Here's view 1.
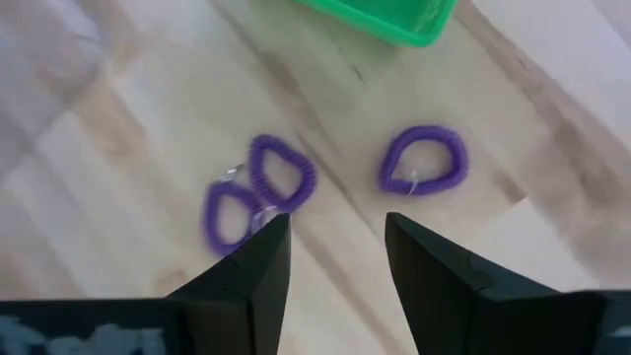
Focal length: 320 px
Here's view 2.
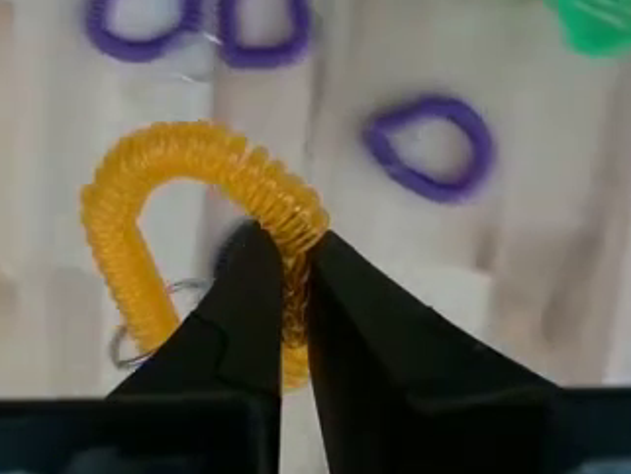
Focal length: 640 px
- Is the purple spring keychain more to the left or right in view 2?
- right
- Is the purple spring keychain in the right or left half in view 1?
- right
